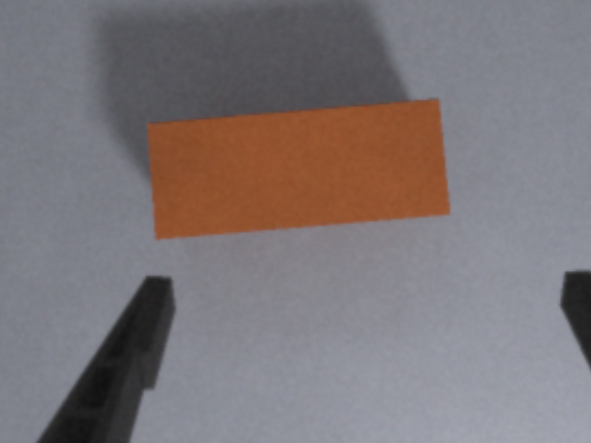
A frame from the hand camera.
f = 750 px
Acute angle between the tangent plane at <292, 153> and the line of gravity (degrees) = 90 degrees
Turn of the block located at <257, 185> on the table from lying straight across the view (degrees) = 5 degrees
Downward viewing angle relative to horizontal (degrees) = 88 degrees
